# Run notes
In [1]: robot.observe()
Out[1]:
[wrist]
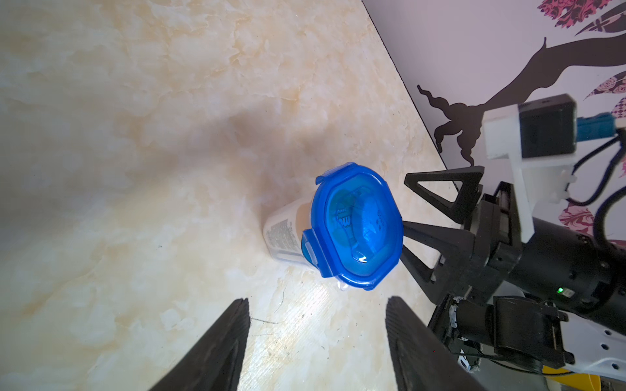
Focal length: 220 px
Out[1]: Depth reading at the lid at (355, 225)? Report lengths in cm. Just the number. 16.5
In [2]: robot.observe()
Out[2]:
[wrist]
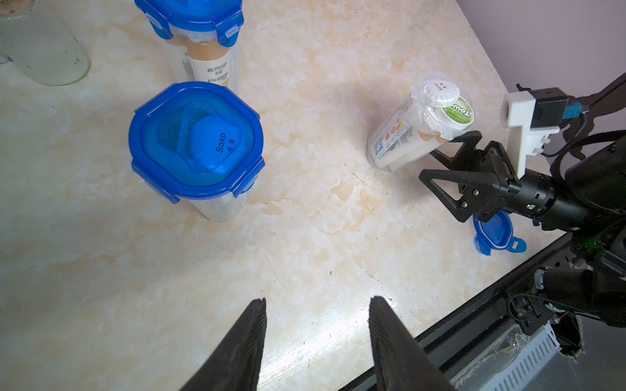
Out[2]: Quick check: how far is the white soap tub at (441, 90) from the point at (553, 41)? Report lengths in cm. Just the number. 58.6
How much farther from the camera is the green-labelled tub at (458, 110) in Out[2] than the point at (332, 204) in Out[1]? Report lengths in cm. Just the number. 9.7
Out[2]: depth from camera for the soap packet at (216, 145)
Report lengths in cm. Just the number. 15.6
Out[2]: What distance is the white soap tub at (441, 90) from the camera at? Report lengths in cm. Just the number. 25.1
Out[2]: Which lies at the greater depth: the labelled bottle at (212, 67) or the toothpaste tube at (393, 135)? toothpaste tube
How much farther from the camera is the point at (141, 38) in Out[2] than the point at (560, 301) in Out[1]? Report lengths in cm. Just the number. 14.9
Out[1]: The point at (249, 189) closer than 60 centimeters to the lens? yes
